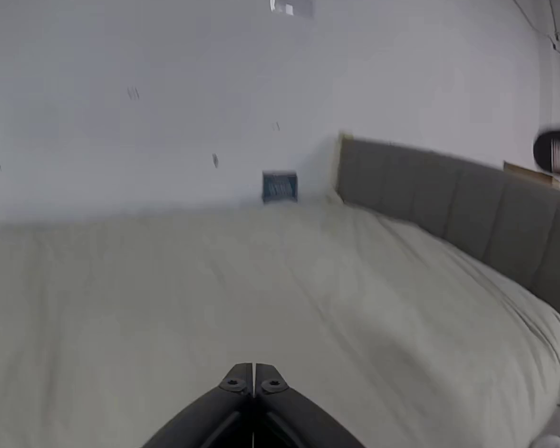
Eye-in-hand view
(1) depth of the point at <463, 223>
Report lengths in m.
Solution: The camera is 0.700 meters from the point at <463, 223>.
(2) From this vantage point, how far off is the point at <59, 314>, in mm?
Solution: 357 millimeters.
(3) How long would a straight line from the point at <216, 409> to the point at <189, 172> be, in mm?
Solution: The distance is about 1115 millimeters.
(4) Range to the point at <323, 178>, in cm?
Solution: I'd say 138.4 centimeters.
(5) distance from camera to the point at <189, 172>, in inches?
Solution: It's roughly 42.8 inches from the lens.
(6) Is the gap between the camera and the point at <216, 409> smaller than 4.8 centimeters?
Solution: No
